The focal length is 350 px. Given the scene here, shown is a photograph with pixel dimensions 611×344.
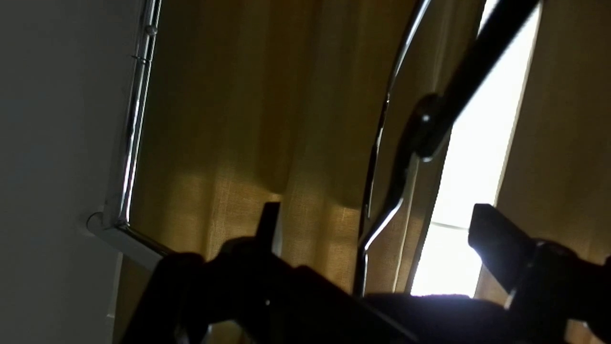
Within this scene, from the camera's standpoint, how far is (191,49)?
1081 millimetres

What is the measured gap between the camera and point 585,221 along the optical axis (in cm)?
94.6

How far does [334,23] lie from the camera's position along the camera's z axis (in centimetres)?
100.4

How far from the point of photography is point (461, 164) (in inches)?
40.18

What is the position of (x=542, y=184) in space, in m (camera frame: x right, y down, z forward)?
(0.649, 0.030, 0.972)

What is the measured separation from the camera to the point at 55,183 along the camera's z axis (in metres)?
1.23

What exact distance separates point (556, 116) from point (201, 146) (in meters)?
1.03

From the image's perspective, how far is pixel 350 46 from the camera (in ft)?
3.31

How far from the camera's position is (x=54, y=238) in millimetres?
1178

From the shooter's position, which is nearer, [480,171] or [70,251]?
[480,171]

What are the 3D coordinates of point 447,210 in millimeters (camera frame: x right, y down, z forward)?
(406, 108, 1016)

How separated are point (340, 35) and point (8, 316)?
132.8 cm

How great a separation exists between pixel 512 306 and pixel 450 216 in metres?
1.01

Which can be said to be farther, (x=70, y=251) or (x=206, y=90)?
(x=70, y=251)

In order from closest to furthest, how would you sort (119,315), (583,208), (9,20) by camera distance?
(583,208)
(119,315)
(9,20)

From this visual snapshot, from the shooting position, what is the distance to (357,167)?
98.6 centimetres

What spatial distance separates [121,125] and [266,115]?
67.4 cm
